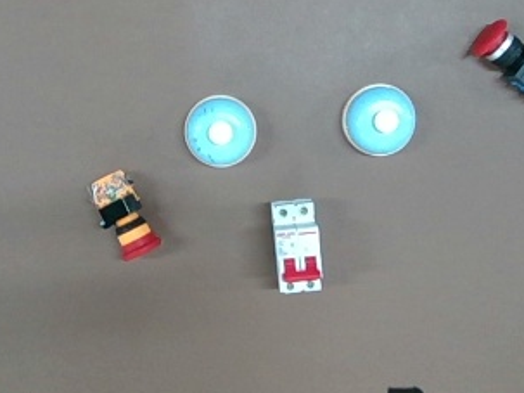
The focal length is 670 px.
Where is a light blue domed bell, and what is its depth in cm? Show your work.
Pixel: (377, 116)
Edges: (343, 119), (415, 119)
Apparent size = 415 - 343 = 72 px
True size ≈ 6.2 cm
Distance = focal length · true size / apparent size = 670 · 6.2 / 72 = 57.7 cm
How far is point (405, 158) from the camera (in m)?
0.607
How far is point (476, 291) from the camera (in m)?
0.614
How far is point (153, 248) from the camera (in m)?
0.594
